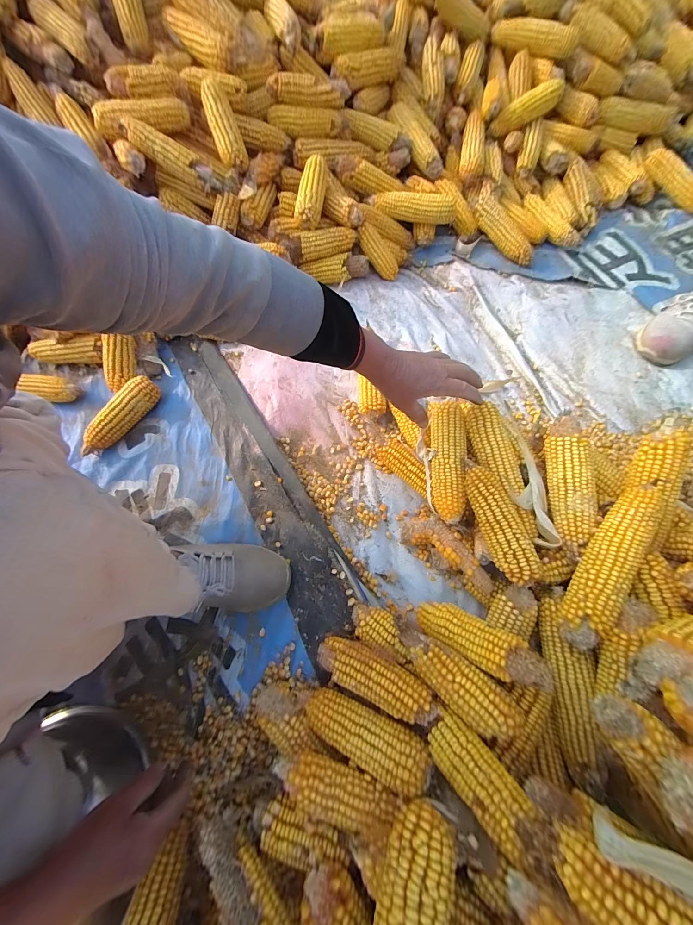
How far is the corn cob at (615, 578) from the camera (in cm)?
35.3
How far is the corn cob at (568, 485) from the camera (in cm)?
41.2
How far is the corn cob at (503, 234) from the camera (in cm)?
71.7
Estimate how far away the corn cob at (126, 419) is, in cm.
58.7
